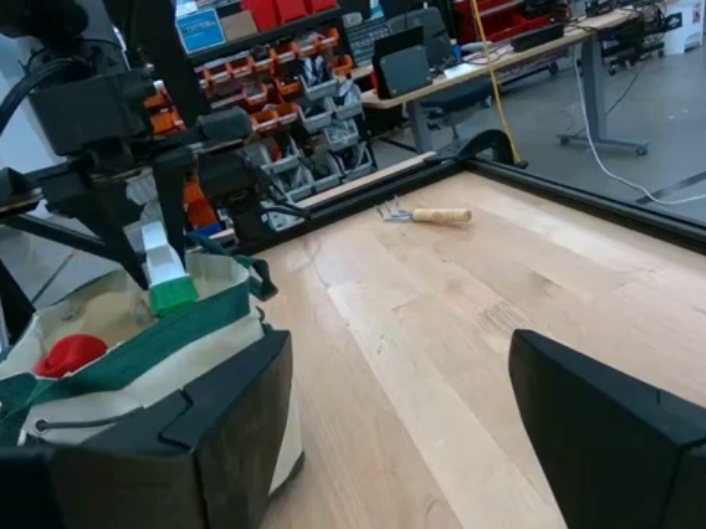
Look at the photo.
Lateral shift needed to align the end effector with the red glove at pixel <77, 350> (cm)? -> left 18.2 centimetres
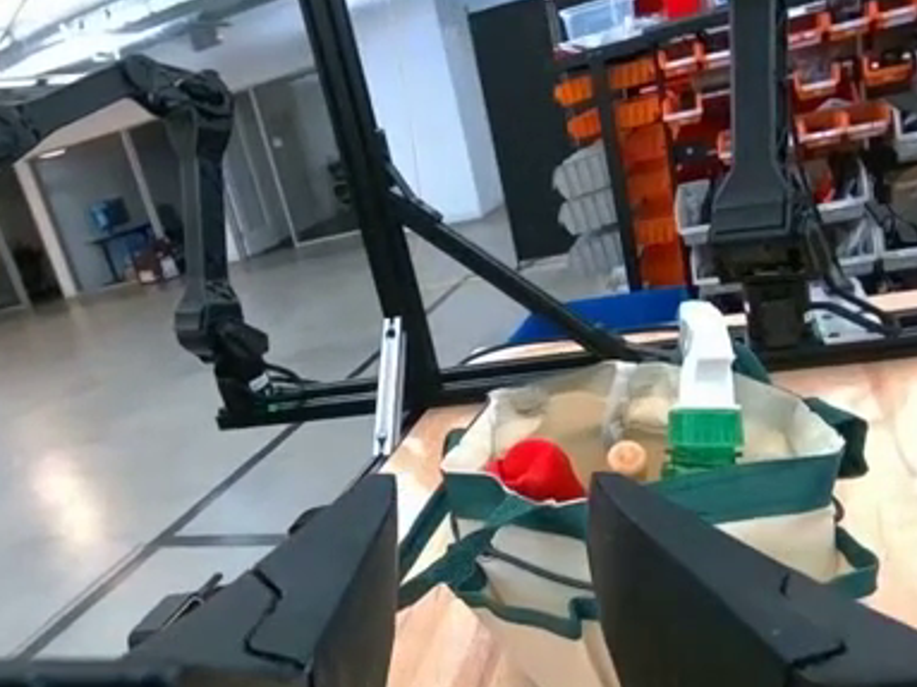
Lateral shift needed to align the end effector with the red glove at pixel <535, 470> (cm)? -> right 4.3 centimetres
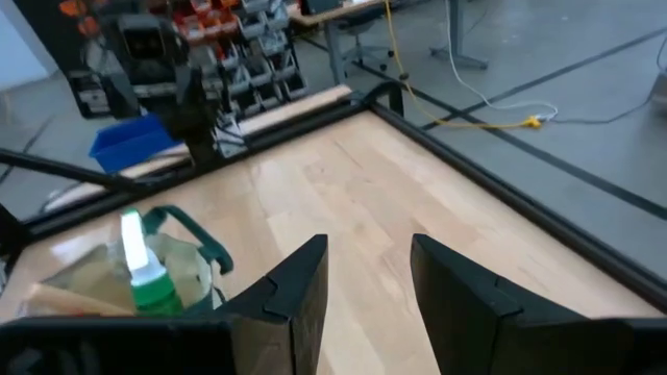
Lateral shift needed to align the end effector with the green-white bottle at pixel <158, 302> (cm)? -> left 15.3 centimetres
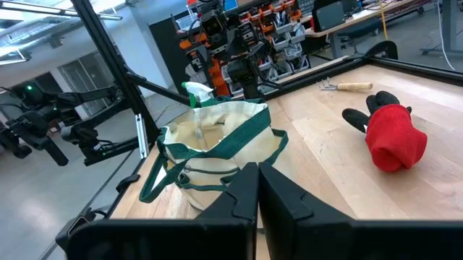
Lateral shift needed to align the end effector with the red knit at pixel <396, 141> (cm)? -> right 18.8 centimetres
